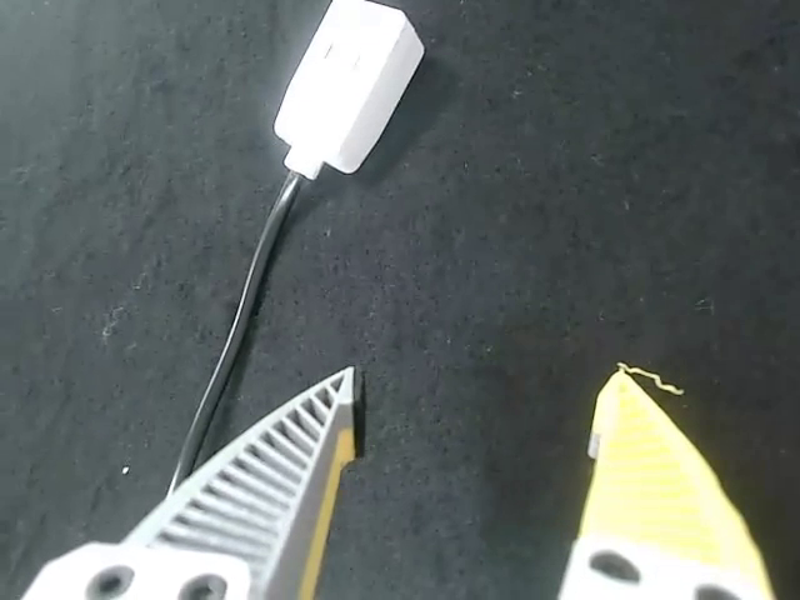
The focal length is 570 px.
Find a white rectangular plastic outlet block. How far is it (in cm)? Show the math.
Location: (365, 53)
Edges: (299, 65), (390, 113)
Apparent size = sqrt((390 - 299)^2 + (113 - 65)^2) = 103 px
Actual size: about 3.4 cm
Depth = focal length * actual size / apparent size = 570 * 3.4 / 103 = 18.8 cm
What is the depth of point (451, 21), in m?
0.197
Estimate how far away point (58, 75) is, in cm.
27.2
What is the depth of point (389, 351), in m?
0.172
